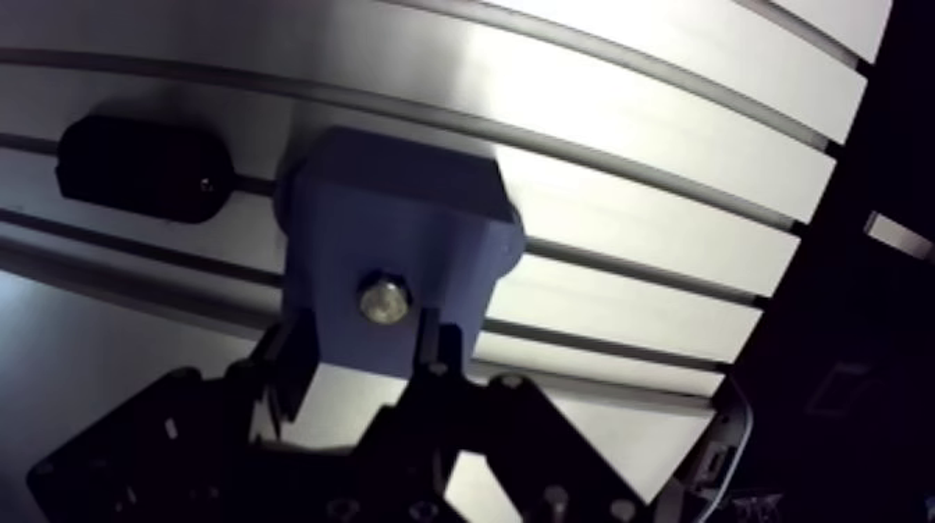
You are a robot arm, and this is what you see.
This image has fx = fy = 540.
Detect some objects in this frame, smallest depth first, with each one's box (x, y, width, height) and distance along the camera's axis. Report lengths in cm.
- metal hex bolt: [359, 275, 51, 50]; 18.3 cm
- black plastic part: [56, 115, 179, 109]; 22.1 cm

